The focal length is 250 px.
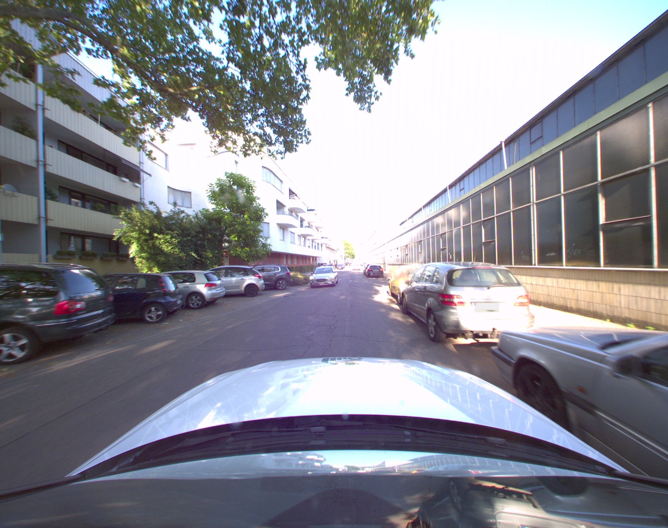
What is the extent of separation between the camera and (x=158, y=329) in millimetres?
6862

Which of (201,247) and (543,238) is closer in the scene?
(543,238)

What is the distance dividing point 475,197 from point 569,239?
5.06m

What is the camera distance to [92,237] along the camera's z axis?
55.9 ft

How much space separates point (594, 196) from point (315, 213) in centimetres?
4130

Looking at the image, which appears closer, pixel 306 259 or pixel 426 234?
pixel 426 234

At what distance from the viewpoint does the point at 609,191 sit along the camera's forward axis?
17.8ft

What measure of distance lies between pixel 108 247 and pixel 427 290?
910 inches

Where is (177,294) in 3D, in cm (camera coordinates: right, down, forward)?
(-523, 103, 812)

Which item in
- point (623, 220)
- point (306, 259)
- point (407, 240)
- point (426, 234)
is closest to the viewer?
point (623, 220)

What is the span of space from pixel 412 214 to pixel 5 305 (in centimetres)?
4473

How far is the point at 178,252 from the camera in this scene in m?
15.2

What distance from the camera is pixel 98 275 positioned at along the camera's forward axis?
19.2 ft

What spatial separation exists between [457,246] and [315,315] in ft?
30.3

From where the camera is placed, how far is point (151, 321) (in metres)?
7.32

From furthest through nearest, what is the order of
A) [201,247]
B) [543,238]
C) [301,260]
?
[301,260], [201,247], [543,238]

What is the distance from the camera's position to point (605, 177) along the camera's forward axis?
5.51 metres

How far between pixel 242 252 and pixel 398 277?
14336 mm

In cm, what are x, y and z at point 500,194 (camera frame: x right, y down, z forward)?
(605, -250, 932)

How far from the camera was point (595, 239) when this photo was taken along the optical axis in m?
5.85

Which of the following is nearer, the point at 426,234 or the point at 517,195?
the point at 517,195

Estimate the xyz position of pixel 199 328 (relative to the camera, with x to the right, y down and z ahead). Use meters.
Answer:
(-3.90, 1.83, 7.03)

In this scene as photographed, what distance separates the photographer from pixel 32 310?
4.49 meters
